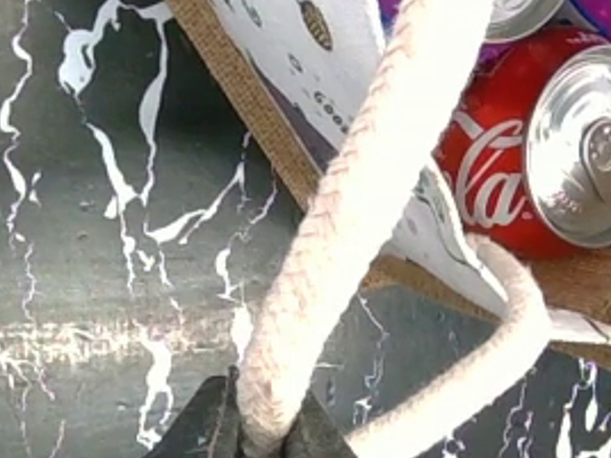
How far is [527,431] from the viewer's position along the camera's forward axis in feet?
1.300

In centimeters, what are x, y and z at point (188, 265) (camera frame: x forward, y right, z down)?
(31.5, -4.2, 1.3)

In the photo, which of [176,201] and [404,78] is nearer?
[404,78]

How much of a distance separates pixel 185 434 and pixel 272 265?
0.719ft

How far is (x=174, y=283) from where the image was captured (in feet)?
1.029

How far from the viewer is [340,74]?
199mm

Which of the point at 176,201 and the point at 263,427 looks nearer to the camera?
the point at 263,427

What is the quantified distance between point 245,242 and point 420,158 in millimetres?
214

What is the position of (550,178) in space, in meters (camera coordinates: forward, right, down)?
(0.230, 0.062, -0.012)

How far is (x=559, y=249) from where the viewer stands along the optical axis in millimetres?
243

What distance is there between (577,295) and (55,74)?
174mm

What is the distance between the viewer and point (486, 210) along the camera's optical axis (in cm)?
23.8

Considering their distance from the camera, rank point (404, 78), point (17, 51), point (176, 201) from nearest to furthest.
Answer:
1. point (404, 78)
2. point (17, 51)
3. point (176, 201)

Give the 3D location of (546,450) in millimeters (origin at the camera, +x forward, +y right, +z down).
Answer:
(403, 109, 100)

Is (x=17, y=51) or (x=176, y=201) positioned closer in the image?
(x=17, y=51)

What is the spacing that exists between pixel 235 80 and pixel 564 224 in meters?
0.117

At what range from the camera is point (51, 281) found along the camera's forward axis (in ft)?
0.964

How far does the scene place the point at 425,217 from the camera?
0.193 metres

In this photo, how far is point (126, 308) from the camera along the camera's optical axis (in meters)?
0.307

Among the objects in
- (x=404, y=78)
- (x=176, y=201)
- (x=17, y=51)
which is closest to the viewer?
(x=404, y=78)

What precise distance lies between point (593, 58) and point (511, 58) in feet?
0.071

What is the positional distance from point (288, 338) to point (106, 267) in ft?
0.650

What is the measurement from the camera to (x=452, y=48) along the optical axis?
0.367ft
